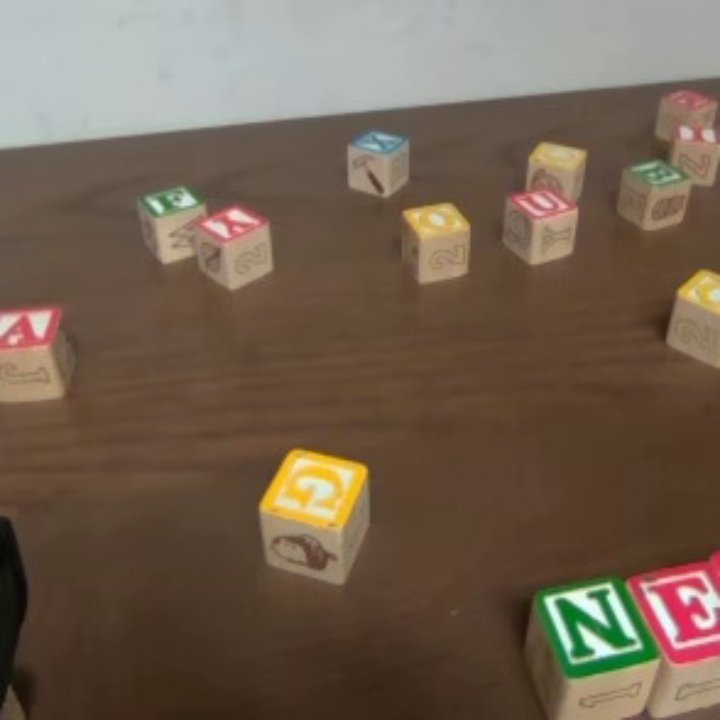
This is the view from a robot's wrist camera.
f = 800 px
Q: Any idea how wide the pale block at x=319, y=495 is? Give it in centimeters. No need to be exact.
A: Maybe 4cm.
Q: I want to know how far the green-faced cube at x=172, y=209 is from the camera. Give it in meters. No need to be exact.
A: Its depth is about 0.44m.
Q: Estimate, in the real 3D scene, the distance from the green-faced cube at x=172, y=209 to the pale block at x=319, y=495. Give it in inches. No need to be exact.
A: Roughly 9in.
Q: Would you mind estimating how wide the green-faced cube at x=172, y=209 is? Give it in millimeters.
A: Best guess: 35mm.
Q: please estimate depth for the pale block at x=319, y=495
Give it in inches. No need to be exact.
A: I'd say 11in.
